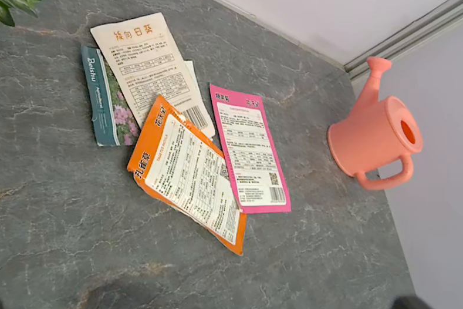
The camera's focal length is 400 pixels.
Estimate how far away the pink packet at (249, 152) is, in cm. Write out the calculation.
Real span ≈ 16.9 cm
Edges: (231, 91), (267, 212)
Span in pixels = √((267 - 231)² + (212 - 91)²) = 126 px
Depth = focal length × real span / span in pixels = 400 × 16.9 / 126 = 53.7 cm
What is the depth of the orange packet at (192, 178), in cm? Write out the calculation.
Real span ≈ 17.5 cm
Edges: (140, 132), (245, 226)
Span in pixels = √((245 - 140)² + (226 - 132)²) = 141 px
Depth = focal length × real span / span in pixels = 400 × 17.5 / 141 = 49.6 cm
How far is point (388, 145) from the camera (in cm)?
63.1
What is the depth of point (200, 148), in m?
0.50
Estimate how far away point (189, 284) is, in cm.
41.3
